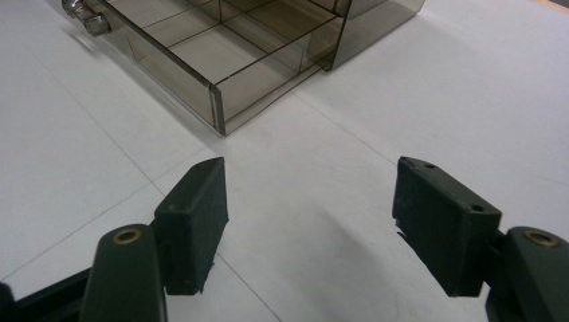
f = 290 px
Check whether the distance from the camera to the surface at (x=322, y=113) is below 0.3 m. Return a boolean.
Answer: True
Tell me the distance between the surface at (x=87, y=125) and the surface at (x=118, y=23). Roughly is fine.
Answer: A string stretched from the surface at (x=87, y=125) to the surface at (x=118, y=23) would measure 0.06 m.
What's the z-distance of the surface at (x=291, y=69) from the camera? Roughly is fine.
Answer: The surface at (x=291, y=69) sits 0.17 m from the camera.
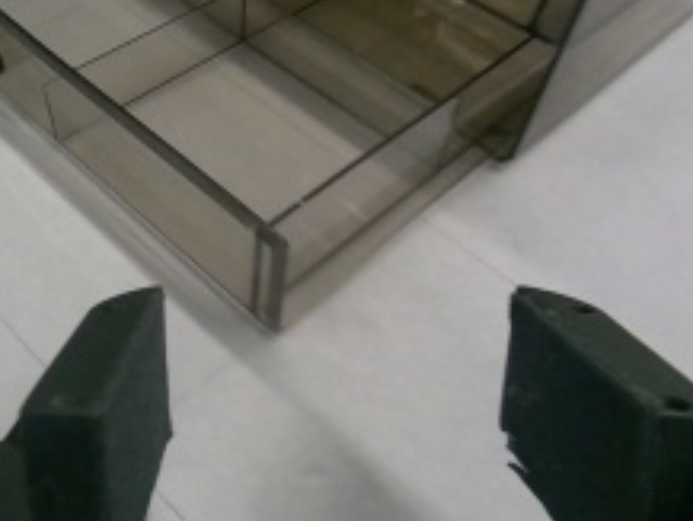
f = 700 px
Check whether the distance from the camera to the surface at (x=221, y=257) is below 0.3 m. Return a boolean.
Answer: True
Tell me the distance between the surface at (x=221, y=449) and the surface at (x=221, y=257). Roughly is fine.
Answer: A string stretched from the surface at (x=221, y=449) to the surface at (x=221, y=257) would measure 0.04 m.
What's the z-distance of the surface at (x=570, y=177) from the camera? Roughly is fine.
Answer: The surface at (x=570, y=177) sits 0.19 m from the camera.
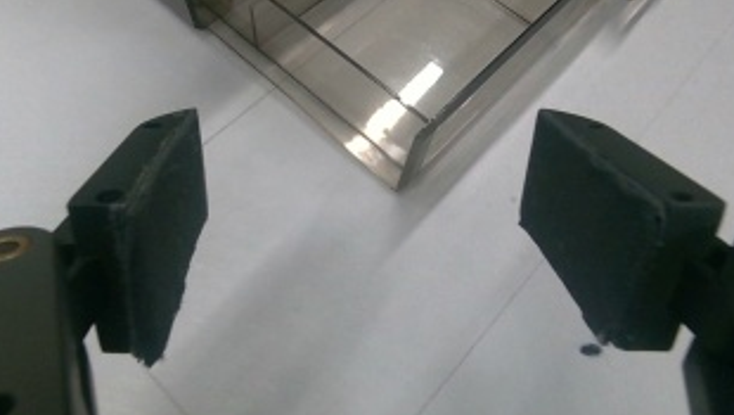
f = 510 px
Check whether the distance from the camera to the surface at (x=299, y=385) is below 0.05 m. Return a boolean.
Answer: False
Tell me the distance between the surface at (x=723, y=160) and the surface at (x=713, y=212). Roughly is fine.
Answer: A string stretched from the surface at (x=723, y=160) to the surface at (x=713, y=212) would measure 0.10 m.
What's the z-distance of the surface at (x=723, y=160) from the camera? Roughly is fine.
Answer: The surface at (x=723, y=160) sits 0.16 m from the camera.
